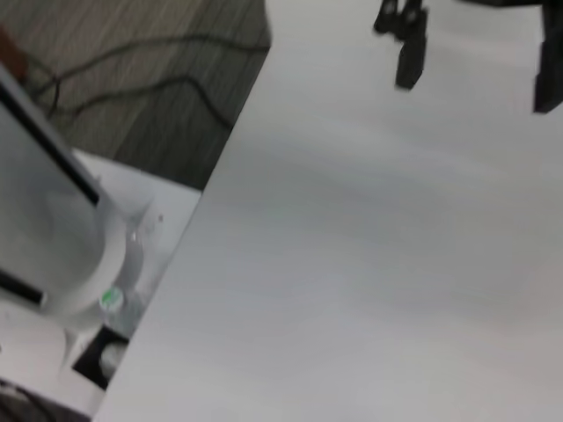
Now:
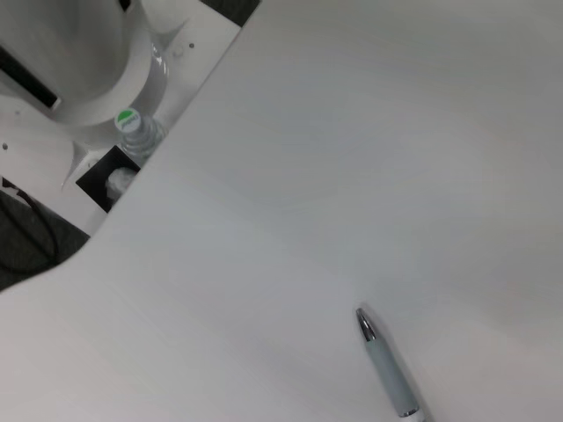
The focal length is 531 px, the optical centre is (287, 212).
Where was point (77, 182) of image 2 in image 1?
[73, 366]
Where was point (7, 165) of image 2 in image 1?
[4, 366]
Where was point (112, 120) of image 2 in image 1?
[97, 302]
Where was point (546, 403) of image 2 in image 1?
out of view
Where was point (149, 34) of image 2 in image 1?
[121, 217]
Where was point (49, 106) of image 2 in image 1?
[37, 302]
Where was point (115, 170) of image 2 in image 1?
[107, 346]
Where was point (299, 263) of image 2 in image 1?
[273, 401]
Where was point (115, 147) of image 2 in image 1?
[103, 325]
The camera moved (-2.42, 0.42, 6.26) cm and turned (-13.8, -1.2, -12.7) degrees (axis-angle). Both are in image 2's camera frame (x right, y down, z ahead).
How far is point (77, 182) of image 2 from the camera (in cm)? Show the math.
Match in image 1: (73, 366)
Lens distortion: small
Without the rotation = (73, 366) rotated by (13.8, 1.2, 12.7) degrees = (78, 187)
Disparity in y = 187 - 182 = 5 px, too small to triangulate
Depth by eye ≈ 66.5 cm
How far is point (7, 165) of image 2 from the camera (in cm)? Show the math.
Match in image 1: (4, 366)
Lens distortion: small
Without the rotation = (4, 366) rotated by (13.8, 1.2, 12.7) degrees = (13, 173)
Disparity in y = 173 - 165 = 8 px, too small to triangulate
Depth by eye ≈ 75.3 cm
